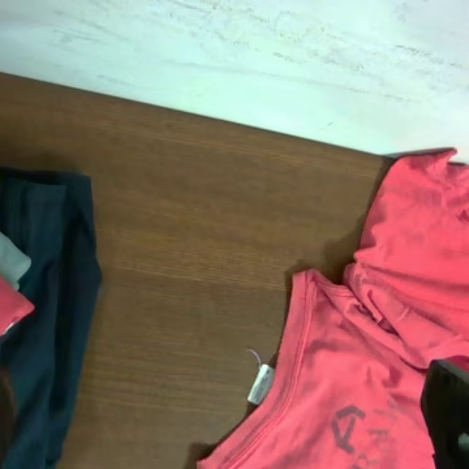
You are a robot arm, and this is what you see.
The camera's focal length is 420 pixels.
[request] In which direction and by how much should the end effector translate sideways to align with the dark navy garment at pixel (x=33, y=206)? [centimetres]
[reply] 12.8 left
[request] Is the white tag on the left or right of the gripper as seen in the photo?
[reply] right
[request] tcp to the dark navy garment along the approach axis, how far
[centimetres] Number only.
[reply] 19.4
